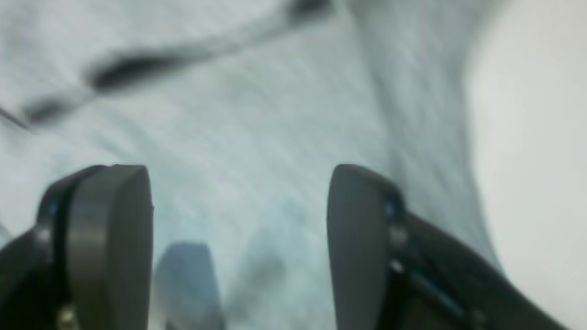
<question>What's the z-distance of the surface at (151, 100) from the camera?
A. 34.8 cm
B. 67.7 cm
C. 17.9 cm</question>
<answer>C.</answer>
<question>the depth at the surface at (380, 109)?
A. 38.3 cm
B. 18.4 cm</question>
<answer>B.</answer>
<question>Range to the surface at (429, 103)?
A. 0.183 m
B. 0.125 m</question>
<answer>A.</answer>
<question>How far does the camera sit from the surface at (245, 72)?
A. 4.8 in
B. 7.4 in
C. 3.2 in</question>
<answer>B.</answer>
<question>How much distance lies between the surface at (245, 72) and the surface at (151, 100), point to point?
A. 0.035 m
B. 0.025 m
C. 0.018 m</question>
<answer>A.</answer>
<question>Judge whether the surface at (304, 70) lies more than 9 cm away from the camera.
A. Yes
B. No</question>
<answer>A.</answer>
